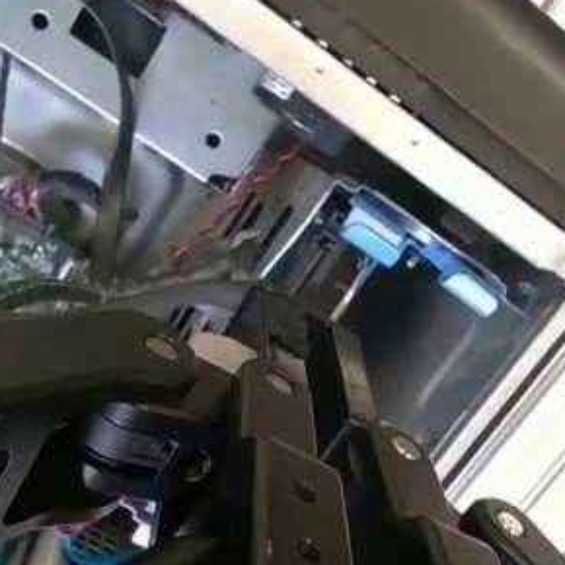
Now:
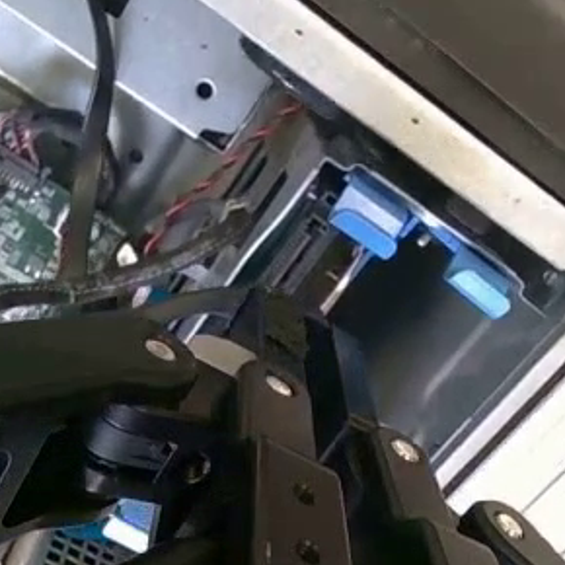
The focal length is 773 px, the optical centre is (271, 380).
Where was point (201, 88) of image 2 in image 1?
[210, 139]
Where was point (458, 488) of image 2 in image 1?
[461, 473]
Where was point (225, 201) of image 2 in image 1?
[232, 236]
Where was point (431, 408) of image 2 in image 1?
[426, 412]
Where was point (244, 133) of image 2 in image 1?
[248, 177]
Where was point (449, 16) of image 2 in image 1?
[440, 58]
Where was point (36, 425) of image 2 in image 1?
on the gripper
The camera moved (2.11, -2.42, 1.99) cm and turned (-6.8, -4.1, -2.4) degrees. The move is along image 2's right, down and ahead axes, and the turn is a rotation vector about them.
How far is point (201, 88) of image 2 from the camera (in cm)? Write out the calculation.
Match in image 1: (210, 139)
Lens distortion: small
Corrected for the turn = (210, 139) rotated by (6.8, 4.1, 2.4) degrees = (277, 33)
Disparity in x = 277 − 201 = 76 px
Pixels from centre = 277 − 271 = 6 px
Depth = (focal length × move right − pixels from centre × move ahead) / disparity = (773 × 2.11 − 6 × 1.99) / 76 = (1631.03 − 11.94) / 76 = 1619.09 / 76 = 21.3 cm
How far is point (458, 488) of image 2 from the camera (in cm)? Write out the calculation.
Match in image 1: (461, 473)
Lens distortion: small
Corrected for the turn = (461, 473) rotated by (6.8, 4.1, 2.4) degrees = (517, 391)
Disparity in y = 391 − 488 = -97 px
Pixels from centre = 391 − 380 = 11 px
Depth = (focal length × move down − pixels from centre × move ahead) / disparity = (773 × (-2.42) − 11 × 1.99) / (-97) = (-1870.66 − 21.89) / (-97) = -1892.55 / (-97) = 19.5 cm
